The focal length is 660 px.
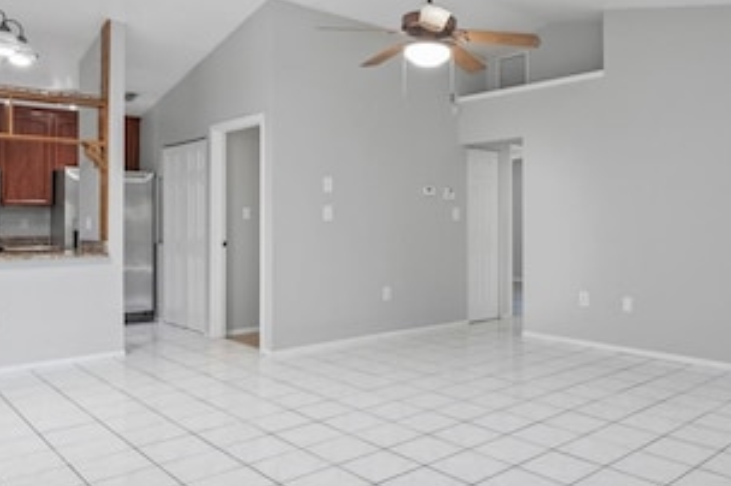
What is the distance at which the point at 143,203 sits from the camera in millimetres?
7736

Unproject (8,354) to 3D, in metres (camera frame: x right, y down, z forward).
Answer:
(-2.65, 0.83, 5.38)

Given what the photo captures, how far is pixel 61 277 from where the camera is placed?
18.5ft

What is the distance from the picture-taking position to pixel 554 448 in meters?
3.39

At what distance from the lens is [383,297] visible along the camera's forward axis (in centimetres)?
645

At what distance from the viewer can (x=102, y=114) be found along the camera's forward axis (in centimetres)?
591

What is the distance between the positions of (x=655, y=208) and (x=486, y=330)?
2302mm

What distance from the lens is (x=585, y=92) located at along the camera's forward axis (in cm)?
575

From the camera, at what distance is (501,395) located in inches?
174

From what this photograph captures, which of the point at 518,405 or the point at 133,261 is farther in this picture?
the point at 133,261

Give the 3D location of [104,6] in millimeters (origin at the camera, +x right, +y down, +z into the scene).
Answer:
(-2108, -1962, 5652)

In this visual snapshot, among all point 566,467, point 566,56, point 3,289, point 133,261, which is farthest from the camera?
point 133,261

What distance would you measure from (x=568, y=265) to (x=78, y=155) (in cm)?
545

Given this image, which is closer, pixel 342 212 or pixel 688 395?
pixel 688 395

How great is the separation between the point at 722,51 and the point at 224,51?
4.39 m

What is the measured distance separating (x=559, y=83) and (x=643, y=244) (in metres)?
1.70

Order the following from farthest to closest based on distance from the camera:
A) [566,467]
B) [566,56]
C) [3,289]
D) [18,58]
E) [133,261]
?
1. [133,261]
2. [566,56]
3. [3,289]
4. [18,58]
5. [566,467]

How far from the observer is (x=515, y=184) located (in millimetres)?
9616

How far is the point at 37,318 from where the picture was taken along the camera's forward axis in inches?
217

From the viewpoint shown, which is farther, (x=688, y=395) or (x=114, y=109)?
(x=114, y=109)

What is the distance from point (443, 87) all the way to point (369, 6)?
1.41 meters

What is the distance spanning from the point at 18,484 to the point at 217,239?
138 inches

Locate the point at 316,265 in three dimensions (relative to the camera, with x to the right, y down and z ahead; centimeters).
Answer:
(-40, 19, 597)
